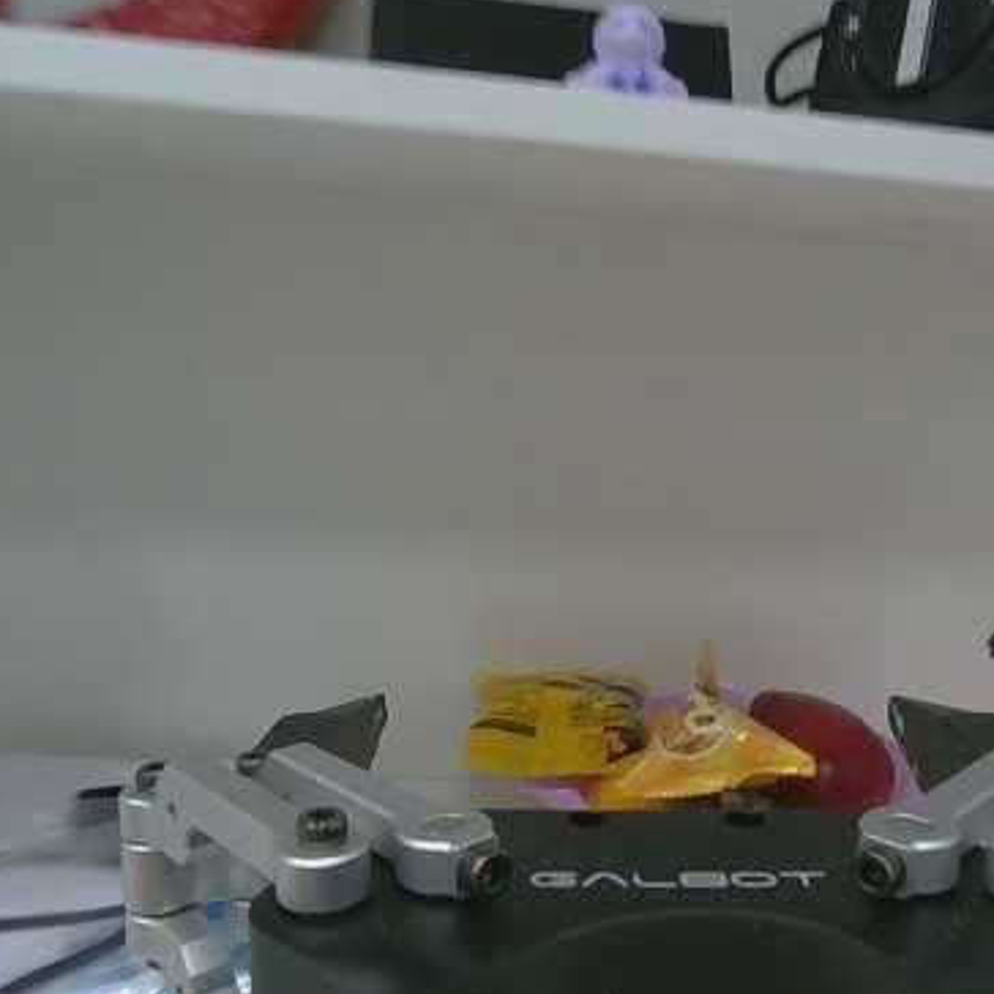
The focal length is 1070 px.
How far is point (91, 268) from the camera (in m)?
0.55
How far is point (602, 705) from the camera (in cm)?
53.2
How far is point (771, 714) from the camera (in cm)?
56.0
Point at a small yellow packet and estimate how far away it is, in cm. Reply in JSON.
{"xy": [550, 725], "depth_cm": 52.3}
